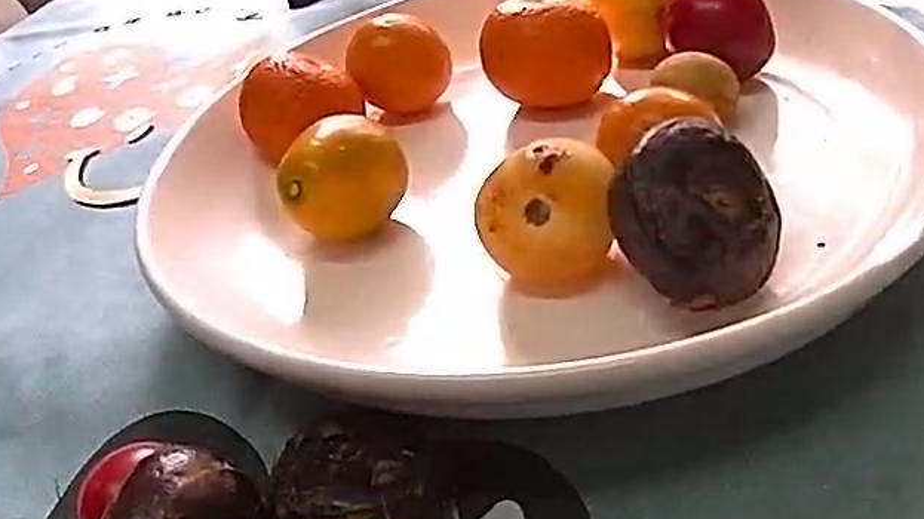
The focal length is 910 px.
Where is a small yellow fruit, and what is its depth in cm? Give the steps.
Pixel: (341, 181)
Edges: (299, 224), (389, 134)
Size in the image = sqrt((389 - 299)^2 + (224 - 134)^2) = 127 px
True size: about 3.7 cm
Depth = focal length * true size / size in the image = 910 * 3.7 / 127 = 26.5 cm
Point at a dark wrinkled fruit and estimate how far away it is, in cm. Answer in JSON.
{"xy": [696, 215], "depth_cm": 19.5}
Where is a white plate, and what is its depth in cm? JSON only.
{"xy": [860, 128], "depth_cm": 25.1}
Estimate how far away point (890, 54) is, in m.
0.248
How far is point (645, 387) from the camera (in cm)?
17.5
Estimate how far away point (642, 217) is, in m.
0.200
